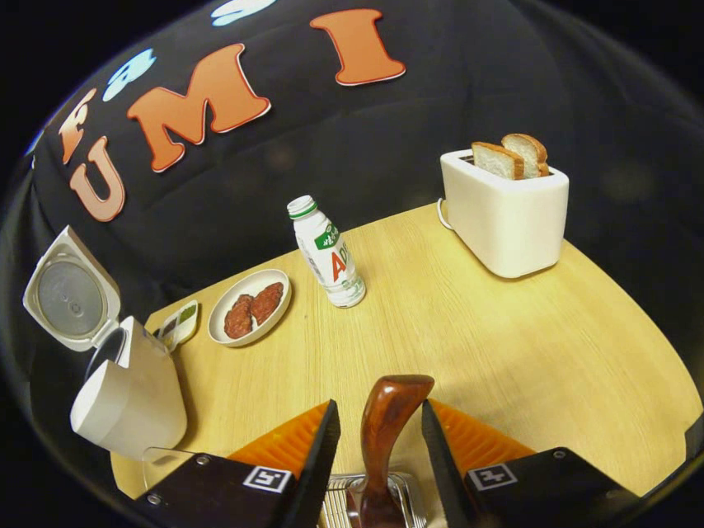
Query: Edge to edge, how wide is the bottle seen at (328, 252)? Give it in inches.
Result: 2.3 in
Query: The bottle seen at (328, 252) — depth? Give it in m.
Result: Roughly 0.345 m.
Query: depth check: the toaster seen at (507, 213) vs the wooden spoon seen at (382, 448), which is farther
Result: I think the toaster.
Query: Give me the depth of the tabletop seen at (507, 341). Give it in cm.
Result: The tabletop seen at (507, 341) sits about 28.2 cm away.
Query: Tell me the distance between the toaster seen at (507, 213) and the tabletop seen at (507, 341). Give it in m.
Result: They're about 0.169 m apart.
